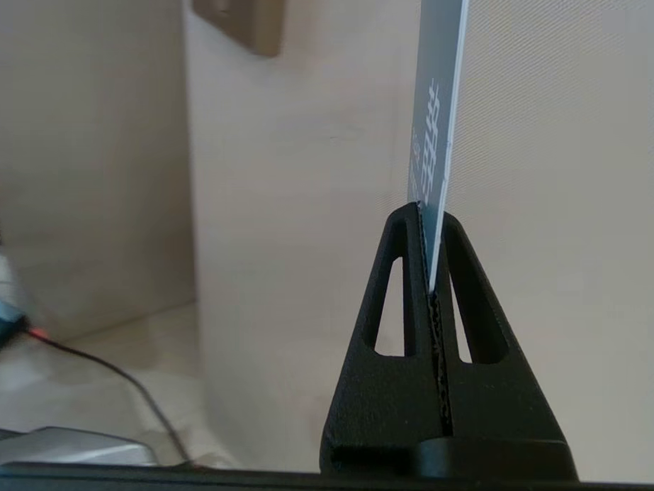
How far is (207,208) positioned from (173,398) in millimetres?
617

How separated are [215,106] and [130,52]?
40.6cm

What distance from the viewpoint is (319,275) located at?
0.42m

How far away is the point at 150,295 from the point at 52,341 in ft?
0.68

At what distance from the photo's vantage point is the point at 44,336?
39.45 inches

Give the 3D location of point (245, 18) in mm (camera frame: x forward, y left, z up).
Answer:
(302, 52, 147)

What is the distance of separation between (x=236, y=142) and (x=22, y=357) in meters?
0.85

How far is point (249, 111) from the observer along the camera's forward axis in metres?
0.38

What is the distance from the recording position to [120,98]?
75.8 cm

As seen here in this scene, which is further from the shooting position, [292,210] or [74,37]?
[74,37]

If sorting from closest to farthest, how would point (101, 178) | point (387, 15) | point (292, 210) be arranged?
point (387, 15) → point (292, 210) → point (101, 178)

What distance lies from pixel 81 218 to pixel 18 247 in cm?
10.4

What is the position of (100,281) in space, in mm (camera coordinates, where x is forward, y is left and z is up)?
(969, 451, -72)

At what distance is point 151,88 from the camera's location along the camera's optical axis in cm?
77.1

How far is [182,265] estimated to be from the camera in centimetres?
107.1

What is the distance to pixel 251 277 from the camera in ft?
1.71

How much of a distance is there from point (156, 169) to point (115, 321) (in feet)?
1.29

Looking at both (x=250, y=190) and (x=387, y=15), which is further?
(x=250, y=190)

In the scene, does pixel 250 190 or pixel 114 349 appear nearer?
pixel 250 190

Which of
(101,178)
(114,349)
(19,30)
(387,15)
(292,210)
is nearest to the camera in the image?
(387,15)

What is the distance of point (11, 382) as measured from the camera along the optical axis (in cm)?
95.7

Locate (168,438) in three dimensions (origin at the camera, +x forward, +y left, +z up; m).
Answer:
(0.927, 0.306, -0.377)

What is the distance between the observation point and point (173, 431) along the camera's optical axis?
3.071 ft
